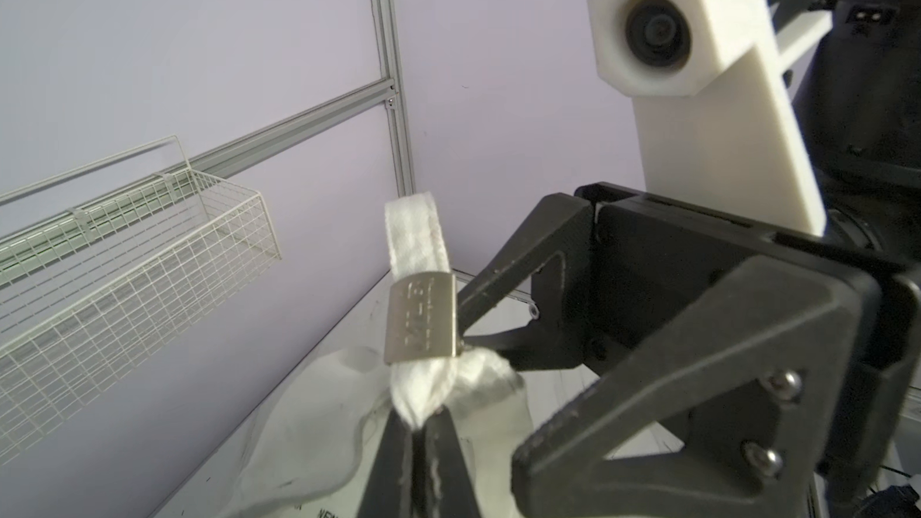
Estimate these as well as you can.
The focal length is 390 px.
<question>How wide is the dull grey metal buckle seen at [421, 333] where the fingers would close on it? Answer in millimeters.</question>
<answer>17 mm</answer>
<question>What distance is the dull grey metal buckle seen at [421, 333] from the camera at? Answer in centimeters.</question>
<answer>9.6 cm</answer>
